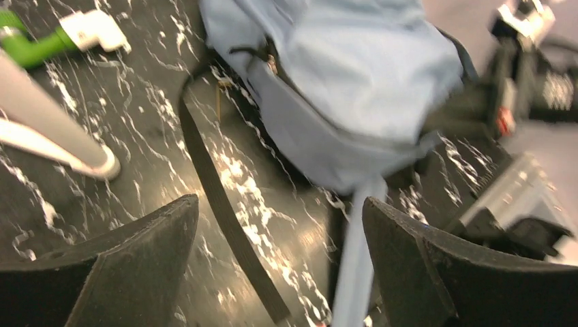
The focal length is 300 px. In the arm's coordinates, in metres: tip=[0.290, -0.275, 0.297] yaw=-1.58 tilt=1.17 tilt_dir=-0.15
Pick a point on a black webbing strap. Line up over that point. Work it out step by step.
Black webbing strap: at (225, 212)
Going straight down, the gripper lands at: (216, 229)
Error right in the image ≈ 0.011 m
Error up in the image ≈ 0.024 m
Image right, in the arm's axes = (cos(yaw), sin(yaw)) = (cos(-1.58), sin(-1.58)) = (-0.009, -1.000)
Image up, in the arm's axes = (-sin(yaw), cos(yaw)) = (1.000, -0.009)
Move = error right · image right + error up · image up = 0.011 · (-0.009, -1.000) + 0.024 · (1.000, -0.009) = (0.024, -0.011) m
Goal = tip + move = (0.290, -0.275) + (0.024, -0.011) = (0.314, -0.286) m
Length of the move = √(0.024² + (-0.011)²) = 0.026 m
Lined up already (within 0.02 m)? 0.026 ≥ 0.02, so no
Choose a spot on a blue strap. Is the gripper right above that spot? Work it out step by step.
Blue strap: at (355, 259)
Going straight down, the gripper lands at: (216, 229)
Error right in the image ≈ 0.214 m
Error up in the image ≈ -0.041 m
Image right, in the arm's axes = (cos(yaw), sin(yaw)) = (cos(-1.58), sin(-1.58)) = (-0.009, -1.000)
Image up, in the arm's axes = (-sin(yaw), cos(yaw)) = (1.000, -0.009)
Move = error right · image right + error up · image up = 0.214 · (-0.009, -1.000) + (-0.041) · (1.000, -0.009) = (-0.043, -0.214) m
Goal = tip + move = (0.290, -0.275) + (-0.043, -0.214) = (0.247, -0.489) m
Length of the move = √((-0.043)² + (-0.214)²) = 0.218 m
Lined up (within 0.02 m)? 0.218 ≥ 0.02, so no
